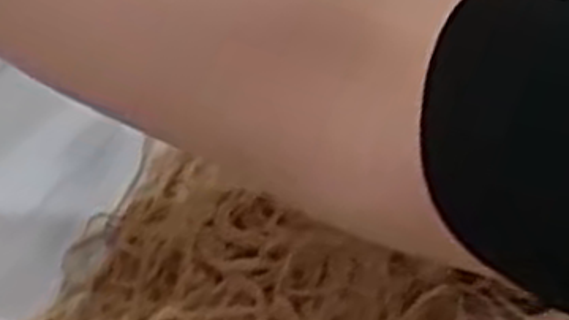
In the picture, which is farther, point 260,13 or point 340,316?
point 340,316

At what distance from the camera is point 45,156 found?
2.009 feet

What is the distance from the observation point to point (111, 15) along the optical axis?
0.392 meters

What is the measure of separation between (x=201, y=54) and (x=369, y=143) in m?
0.059

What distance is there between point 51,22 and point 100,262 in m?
0.188

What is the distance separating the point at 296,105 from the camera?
39.1 centimetres

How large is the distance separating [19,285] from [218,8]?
230 mm

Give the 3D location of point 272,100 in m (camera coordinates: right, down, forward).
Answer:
(-0.004, -0.018, 0.391)

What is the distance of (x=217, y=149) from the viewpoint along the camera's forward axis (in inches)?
16.04

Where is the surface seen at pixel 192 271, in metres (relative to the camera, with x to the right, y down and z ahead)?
(-0.038, 0.046, 0.523)

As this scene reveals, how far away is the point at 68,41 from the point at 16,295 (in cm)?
19.9

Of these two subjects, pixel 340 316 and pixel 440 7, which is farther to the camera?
pixel 340 316

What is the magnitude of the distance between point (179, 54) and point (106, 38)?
0.023 meters

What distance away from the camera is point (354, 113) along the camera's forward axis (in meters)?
0.390

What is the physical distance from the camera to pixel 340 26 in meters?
0.387

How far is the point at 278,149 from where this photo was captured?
398 millimetres

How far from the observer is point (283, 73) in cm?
38.7

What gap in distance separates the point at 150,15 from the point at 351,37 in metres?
0.062

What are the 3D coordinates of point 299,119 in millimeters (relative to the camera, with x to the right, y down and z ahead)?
(5, -13, 392)

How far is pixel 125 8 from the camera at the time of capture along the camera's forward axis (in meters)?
0.390
